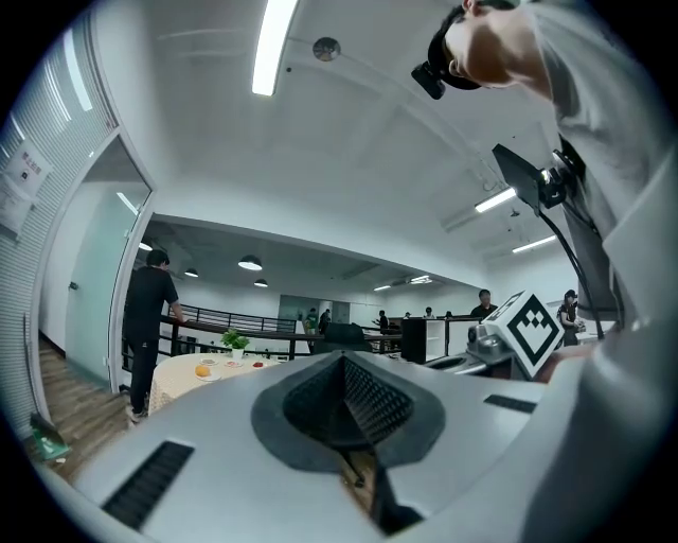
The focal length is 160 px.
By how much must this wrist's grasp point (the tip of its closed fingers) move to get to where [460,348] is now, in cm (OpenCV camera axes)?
(132.2, 77.6, 130.6)

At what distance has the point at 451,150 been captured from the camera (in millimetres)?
1914

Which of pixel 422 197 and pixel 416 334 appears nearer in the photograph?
pixel 416 334

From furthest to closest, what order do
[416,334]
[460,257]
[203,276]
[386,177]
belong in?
[203,276] > [460,257] > [386,177] > [416,334]

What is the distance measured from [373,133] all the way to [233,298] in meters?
7.026

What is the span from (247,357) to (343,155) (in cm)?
320.0

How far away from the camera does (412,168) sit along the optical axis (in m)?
2.456

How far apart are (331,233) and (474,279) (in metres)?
4.199

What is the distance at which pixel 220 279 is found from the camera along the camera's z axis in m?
5.776

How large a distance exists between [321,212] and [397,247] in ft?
4.671

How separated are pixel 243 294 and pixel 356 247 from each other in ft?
19.023

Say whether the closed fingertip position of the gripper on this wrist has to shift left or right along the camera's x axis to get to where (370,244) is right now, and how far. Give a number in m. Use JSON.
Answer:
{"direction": "right", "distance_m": 0.472}

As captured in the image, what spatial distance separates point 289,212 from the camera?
2.049m

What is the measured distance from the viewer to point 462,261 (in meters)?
3.630

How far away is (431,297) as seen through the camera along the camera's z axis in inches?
231.01

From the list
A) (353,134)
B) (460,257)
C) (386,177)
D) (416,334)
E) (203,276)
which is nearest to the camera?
(416,334)

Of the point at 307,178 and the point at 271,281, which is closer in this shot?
the point at 307,178

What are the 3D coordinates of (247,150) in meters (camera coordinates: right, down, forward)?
(-1.494, -2.003, 2.001)

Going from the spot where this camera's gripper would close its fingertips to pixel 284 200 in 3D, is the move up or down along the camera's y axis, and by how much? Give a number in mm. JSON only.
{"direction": "up", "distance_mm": 1072}

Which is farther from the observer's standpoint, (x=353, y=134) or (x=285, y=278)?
(x=285, y=278)

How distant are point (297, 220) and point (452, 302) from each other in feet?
19.839

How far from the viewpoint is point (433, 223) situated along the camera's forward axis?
11.377ft

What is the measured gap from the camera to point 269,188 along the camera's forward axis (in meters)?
2.039

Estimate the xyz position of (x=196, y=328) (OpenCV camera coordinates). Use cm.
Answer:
(-154.1, 59.5, 133.3)

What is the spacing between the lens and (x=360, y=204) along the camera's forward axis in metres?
2.632

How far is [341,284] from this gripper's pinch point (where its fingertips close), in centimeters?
708.4

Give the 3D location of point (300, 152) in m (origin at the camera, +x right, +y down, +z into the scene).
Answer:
(-0.681, -2.112, 2.355)
